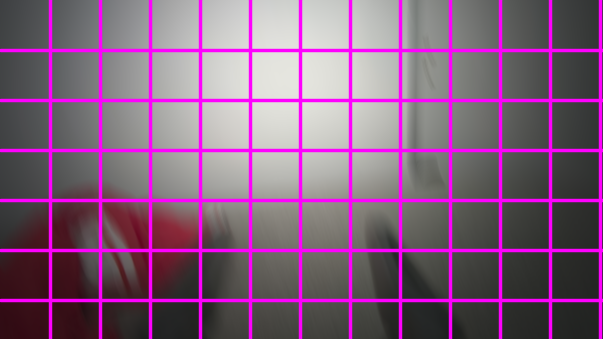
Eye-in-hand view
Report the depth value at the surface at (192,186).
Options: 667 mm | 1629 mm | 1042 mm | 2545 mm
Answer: 667 mm
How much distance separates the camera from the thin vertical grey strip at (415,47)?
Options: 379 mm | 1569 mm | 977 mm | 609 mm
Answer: 609 mm
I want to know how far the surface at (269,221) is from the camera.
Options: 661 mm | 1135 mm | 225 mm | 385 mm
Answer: 385 mm
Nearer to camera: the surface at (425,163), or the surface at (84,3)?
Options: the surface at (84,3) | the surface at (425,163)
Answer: the surface at (84,3)
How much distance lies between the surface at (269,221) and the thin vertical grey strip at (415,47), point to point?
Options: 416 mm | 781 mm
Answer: 416 mm
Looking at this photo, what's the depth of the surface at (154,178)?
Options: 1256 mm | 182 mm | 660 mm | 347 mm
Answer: 660 mm
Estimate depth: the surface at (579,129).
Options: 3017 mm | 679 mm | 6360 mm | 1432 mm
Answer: 679 mm
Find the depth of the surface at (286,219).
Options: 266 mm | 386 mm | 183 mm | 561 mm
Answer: 386 mm
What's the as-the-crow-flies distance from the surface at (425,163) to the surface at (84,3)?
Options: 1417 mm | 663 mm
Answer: 663 mm
